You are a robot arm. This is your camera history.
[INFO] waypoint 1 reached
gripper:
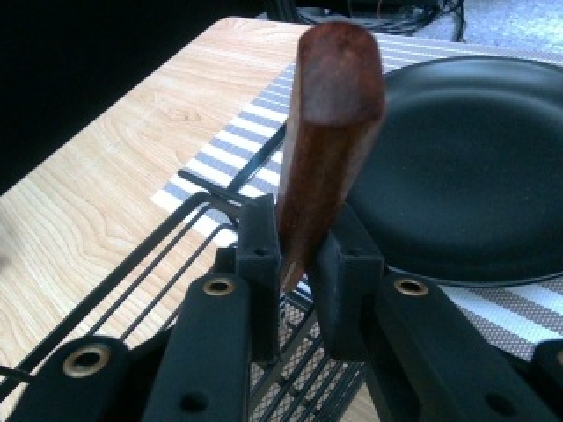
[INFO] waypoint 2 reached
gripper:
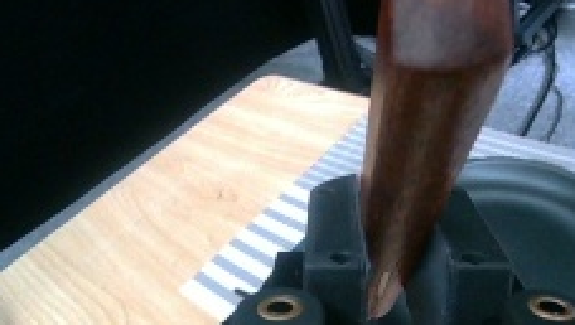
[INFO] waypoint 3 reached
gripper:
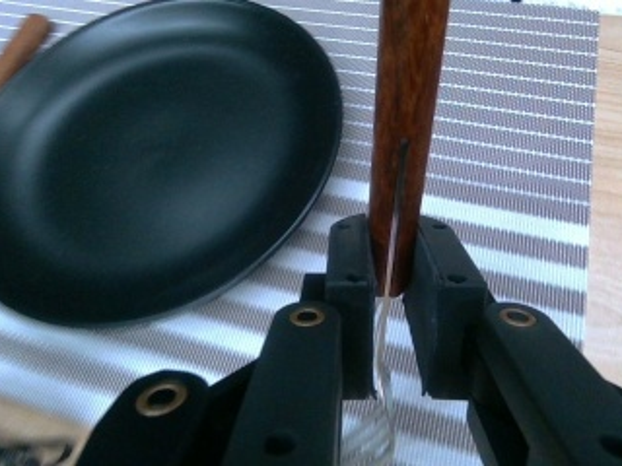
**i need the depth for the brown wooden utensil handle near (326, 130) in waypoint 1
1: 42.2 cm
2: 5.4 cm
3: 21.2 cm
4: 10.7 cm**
2

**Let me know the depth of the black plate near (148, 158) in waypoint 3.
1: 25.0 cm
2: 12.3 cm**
1

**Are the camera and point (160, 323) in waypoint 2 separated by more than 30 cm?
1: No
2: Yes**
2

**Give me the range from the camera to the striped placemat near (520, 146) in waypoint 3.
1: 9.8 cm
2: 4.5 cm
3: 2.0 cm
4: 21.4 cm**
4

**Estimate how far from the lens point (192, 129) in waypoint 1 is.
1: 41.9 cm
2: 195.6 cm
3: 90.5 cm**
1

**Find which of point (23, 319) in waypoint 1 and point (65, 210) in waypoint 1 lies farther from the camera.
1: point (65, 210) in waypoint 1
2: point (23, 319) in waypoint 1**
1

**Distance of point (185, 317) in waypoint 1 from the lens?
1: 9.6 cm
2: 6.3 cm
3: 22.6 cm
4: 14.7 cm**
2

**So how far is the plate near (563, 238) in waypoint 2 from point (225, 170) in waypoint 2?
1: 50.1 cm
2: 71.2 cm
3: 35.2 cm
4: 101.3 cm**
3

